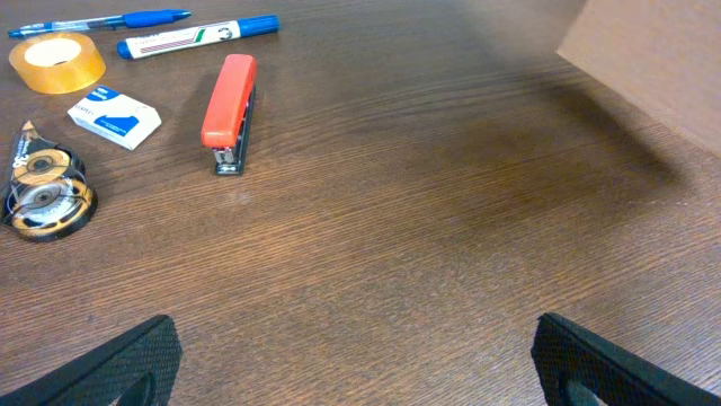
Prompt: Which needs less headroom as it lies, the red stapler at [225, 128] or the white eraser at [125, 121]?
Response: the white eraser

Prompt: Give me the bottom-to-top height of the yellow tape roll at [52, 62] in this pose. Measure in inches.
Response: approx. 0.7 in

